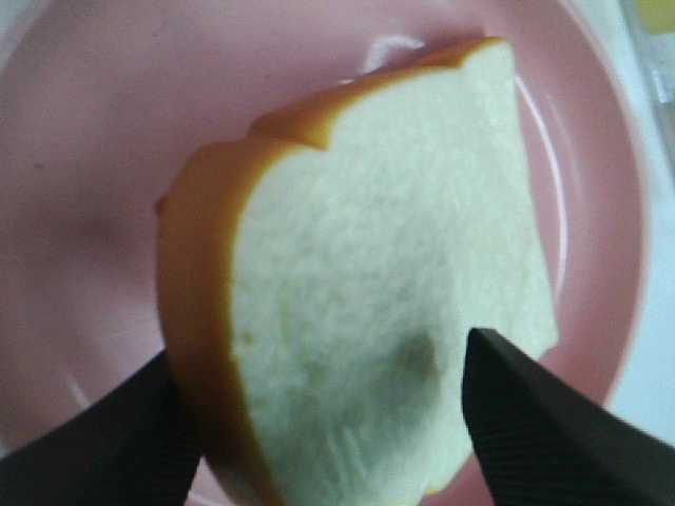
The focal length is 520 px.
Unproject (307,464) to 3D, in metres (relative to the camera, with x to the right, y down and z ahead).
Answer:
(-0.005, 0.042, 0.094)

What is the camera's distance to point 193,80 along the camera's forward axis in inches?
5.78

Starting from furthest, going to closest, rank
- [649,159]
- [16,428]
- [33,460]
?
[649,159] → [16,428] → [33,460]

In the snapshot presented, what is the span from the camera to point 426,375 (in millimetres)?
123

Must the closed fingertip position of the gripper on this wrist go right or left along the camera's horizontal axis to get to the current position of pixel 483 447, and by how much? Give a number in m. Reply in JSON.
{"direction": "right", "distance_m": 0.031}

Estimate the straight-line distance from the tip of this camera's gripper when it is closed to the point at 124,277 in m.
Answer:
0.068

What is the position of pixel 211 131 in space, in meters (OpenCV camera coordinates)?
(-0.036, -0.029, 0.151)

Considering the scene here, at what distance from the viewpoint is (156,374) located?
9.5 centimetres

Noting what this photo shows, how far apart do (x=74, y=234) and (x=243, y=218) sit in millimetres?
81

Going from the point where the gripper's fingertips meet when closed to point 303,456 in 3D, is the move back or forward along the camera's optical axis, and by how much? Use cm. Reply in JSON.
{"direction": "back", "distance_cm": 2.8}

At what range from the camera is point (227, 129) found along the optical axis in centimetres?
15.3

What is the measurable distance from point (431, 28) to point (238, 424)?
0.132 meters

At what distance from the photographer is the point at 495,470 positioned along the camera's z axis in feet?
0.337

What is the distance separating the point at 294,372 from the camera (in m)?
0.090

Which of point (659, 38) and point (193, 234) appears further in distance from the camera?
point (659, 38)

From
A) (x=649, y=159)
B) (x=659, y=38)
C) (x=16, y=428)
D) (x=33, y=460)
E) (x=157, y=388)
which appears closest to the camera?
(x=33, y=460)

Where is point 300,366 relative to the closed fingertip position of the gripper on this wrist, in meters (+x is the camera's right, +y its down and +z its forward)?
(-0.006, -0.008, -0.030)

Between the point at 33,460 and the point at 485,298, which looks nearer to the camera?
the point at 33,460

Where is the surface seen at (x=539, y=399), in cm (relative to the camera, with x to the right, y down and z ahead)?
(3.3, 2.8, 8.6)

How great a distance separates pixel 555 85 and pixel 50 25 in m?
0.146

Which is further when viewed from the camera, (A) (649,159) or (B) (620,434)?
(A) (649,159)

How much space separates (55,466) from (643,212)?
18.5 centimetres

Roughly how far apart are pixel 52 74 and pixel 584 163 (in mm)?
165

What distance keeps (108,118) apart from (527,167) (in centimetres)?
12.6

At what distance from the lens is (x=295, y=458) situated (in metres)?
0.092

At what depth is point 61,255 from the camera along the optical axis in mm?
139

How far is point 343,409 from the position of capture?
101 millimetres
